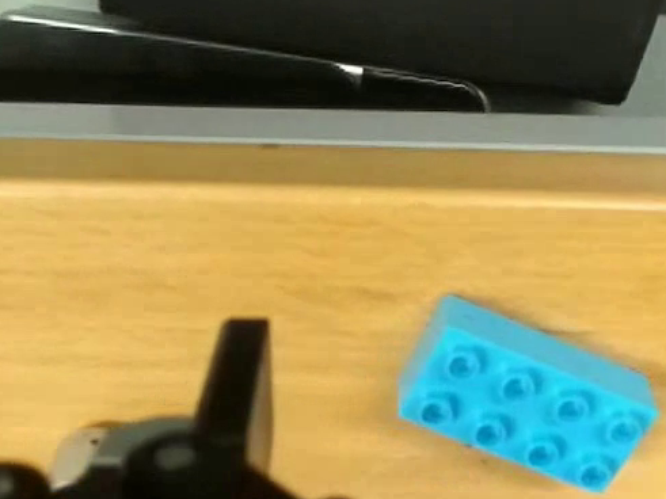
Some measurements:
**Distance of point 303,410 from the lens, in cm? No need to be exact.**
30 centimetres

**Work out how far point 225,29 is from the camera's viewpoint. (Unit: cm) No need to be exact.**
38 centimetres

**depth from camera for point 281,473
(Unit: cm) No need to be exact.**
31 centimetres

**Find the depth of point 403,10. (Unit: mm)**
370 millimetres

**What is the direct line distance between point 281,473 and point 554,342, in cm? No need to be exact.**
10 centimetres

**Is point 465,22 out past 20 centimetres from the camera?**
yep

